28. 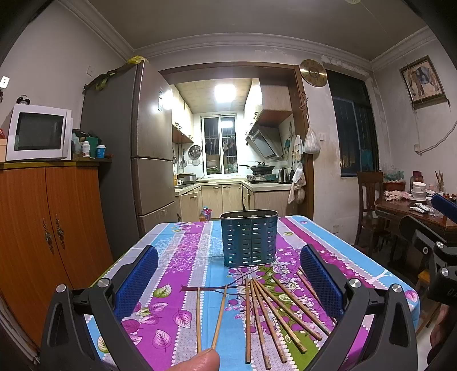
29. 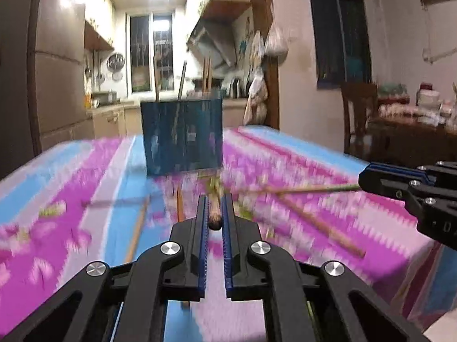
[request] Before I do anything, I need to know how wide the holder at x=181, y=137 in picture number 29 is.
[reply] The holder at x=181, y=137 in picture number 29: about 143 millimeters.
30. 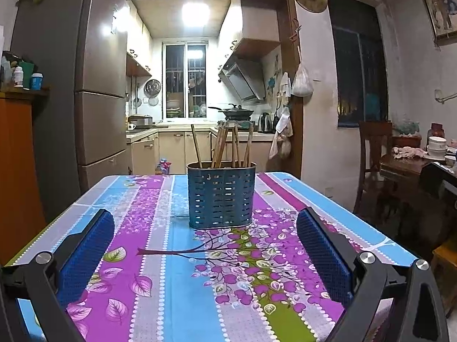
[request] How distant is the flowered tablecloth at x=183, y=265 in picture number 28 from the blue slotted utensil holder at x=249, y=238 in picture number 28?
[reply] Straight line: 205 millimeters.
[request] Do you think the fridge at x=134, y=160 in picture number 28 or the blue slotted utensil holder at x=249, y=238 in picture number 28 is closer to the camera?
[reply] It looks like the blue slotted utensil holder is nearer.
